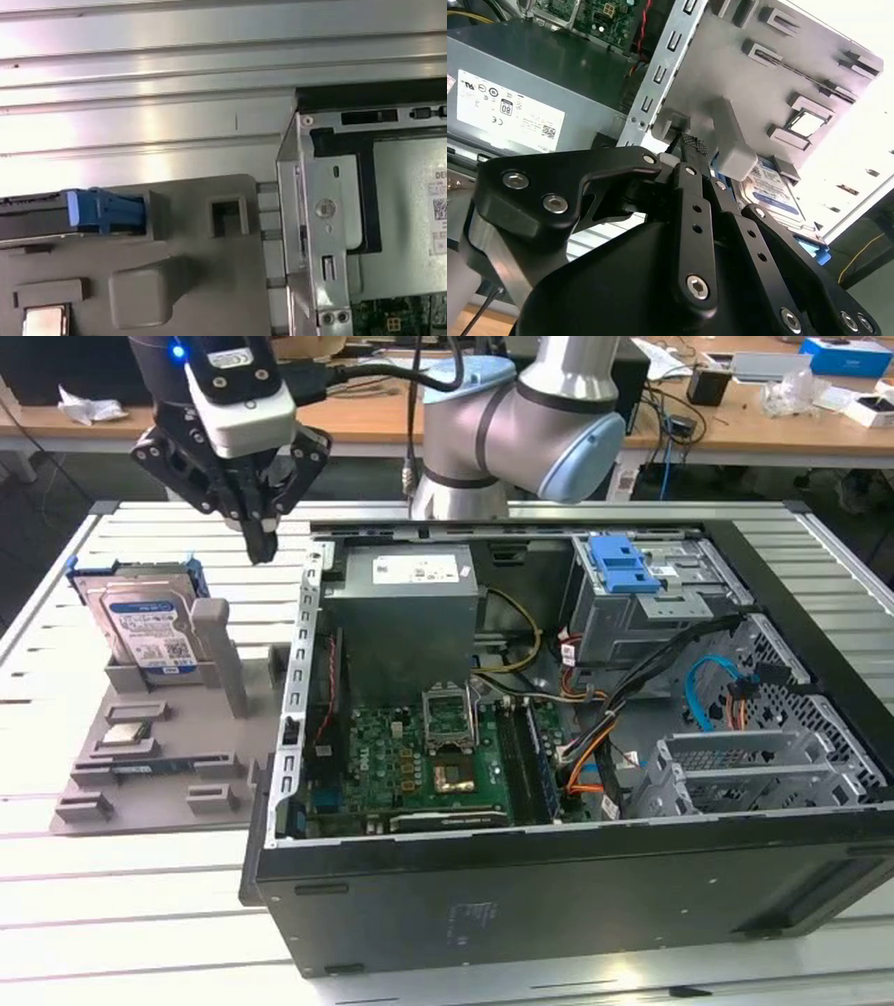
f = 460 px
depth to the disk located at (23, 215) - 0.229 m
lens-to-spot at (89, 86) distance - 0.401 m
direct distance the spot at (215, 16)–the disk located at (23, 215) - 0.248 m
